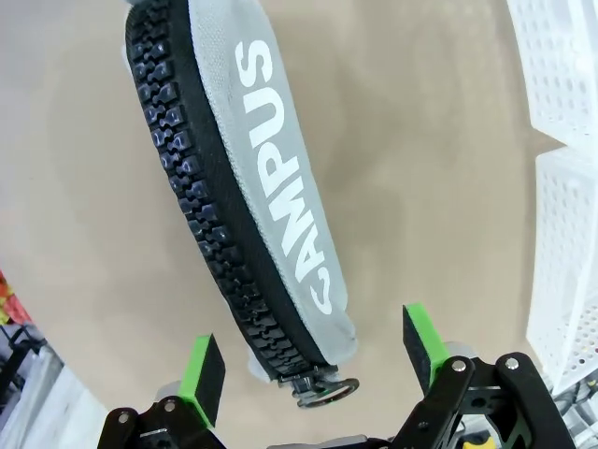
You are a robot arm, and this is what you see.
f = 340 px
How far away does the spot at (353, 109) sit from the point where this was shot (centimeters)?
19 centimeters or so.

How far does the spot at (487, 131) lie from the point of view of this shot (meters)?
0.19 meters.

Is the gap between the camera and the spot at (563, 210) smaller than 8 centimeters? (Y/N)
N

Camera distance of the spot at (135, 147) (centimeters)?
The camera is 18 centimeters from the spot at (135, 147).

